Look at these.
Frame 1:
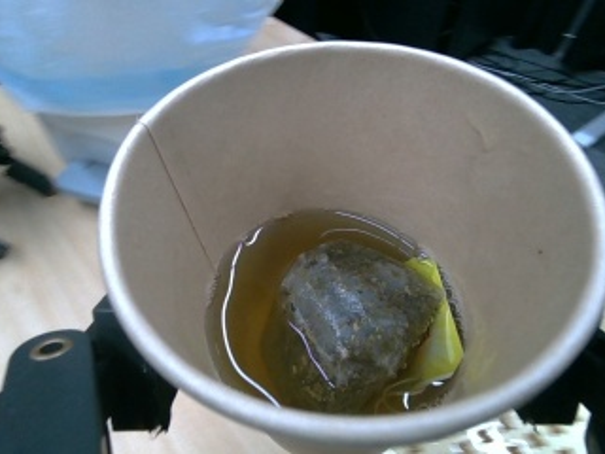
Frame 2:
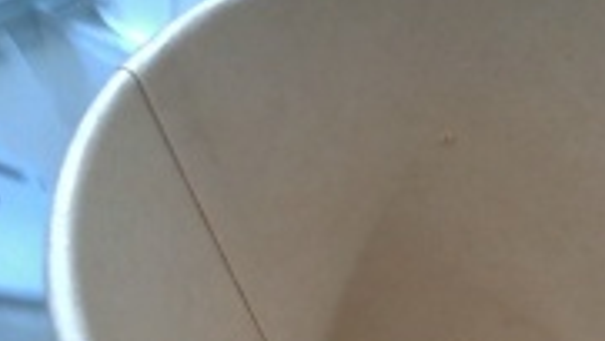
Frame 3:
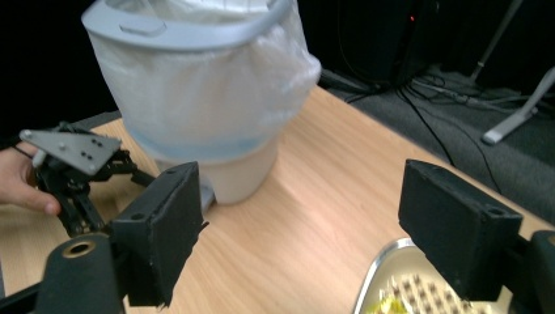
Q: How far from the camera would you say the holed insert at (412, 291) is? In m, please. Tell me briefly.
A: Depth: 0.233 meters.
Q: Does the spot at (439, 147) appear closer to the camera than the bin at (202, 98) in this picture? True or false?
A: False.
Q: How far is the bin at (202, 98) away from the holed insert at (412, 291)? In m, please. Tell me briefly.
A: Around 0.246 meters, point to point.
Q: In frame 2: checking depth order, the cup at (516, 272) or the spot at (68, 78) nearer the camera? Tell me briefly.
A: The cup at (516, 272).
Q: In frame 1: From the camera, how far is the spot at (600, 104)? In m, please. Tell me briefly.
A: Close to 1.727 meters.
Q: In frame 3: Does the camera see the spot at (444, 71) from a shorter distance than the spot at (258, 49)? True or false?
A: False.
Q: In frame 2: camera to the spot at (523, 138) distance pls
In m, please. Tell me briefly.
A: It's 0.116 meters away.
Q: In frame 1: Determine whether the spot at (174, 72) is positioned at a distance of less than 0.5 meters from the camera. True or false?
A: True.
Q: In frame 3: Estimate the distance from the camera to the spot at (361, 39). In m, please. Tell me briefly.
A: 1.643 meters, roughly.
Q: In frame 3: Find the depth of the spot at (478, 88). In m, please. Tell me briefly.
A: Estimated at 1.895 meters.
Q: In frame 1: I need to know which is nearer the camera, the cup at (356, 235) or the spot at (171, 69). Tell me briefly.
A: The cup at (356, 235) is nearer the lens.
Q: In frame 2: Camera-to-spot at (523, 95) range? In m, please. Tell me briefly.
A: Roughly 0.110 meters.
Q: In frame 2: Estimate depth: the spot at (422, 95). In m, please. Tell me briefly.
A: It's roughly 0.113 meters from the lens.
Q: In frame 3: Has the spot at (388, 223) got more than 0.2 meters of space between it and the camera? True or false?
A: True.
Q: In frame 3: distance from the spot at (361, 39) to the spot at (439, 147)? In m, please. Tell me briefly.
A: Estimated: 0.741 meters.
